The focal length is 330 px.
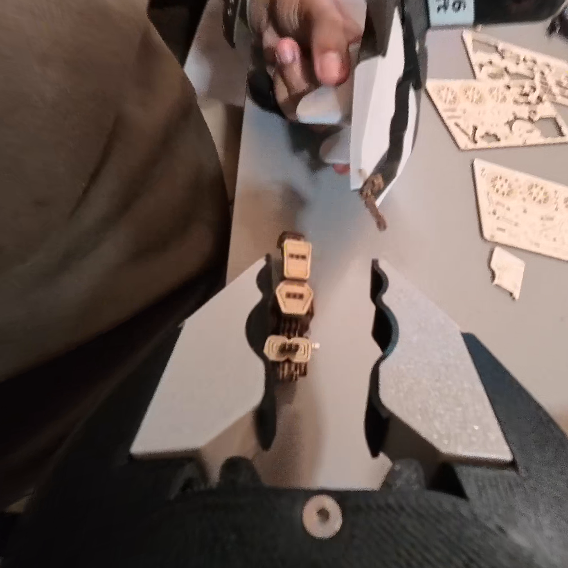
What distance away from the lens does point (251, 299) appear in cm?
10.6

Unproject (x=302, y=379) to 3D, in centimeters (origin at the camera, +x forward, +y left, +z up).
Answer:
(19.0, -1.2, -5.5)

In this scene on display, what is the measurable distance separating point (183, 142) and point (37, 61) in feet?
0.37

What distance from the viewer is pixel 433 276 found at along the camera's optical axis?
23.3 centimetres

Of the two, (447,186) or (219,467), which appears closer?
(219,467)

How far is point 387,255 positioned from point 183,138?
0.529ft

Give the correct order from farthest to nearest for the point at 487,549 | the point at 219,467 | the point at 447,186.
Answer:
the point at 447,186, the point at 219,467, the point at 487,549

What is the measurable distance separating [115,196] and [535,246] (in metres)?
0.31

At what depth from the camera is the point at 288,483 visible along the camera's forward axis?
16.7cm

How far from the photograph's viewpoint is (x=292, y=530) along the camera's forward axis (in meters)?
0.05

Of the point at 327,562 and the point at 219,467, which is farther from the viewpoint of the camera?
the point at 219,467

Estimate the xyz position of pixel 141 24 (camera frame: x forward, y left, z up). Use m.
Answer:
(0.175, 0.069, 0.128)

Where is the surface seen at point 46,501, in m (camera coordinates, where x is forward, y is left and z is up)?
(0.060, 0.039, -0.036)

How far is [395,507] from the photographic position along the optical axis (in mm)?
49

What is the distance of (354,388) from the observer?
0.628 ft

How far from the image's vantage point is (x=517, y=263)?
0.816 ft

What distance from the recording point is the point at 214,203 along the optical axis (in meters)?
0.24

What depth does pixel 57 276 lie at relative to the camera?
0.560 ft

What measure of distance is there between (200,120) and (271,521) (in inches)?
10.74

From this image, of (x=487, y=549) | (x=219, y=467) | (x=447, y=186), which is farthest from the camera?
(x=447, y=186)

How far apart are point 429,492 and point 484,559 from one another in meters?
0.01

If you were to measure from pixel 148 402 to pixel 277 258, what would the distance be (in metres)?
0.15

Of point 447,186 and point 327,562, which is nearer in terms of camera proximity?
point 327,562
